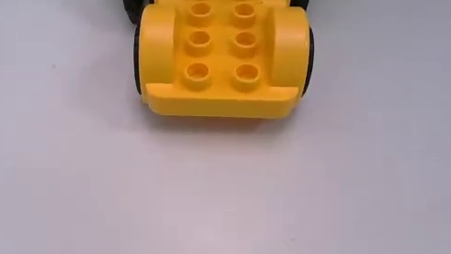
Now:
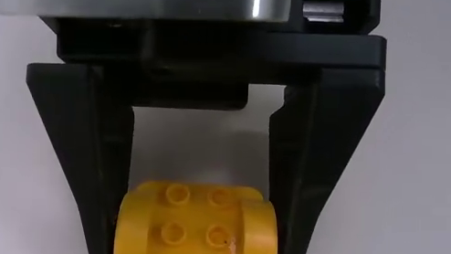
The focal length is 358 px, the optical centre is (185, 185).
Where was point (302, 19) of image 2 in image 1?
out of view
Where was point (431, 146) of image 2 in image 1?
out of view
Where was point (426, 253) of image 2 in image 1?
[428, 8]
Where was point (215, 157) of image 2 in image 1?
out of view
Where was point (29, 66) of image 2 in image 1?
moved
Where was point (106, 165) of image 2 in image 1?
out of view
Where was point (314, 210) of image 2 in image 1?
moved
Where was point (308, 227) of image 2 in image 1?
moved
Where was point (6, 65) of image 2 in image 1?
out of view
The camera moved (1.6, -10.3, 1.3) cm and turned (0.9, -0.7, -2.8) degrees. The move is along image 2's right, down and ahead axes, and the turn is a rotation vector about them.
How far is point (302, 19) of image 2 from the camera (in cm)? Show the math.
Match in image 1: out of view, so can't triangulate
Depth ≈ 10.2 cm
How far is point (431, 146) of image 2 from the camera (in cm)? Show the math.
Match in image 1: out of view, so can't triangulate
Depth ≈ 17.8 cm
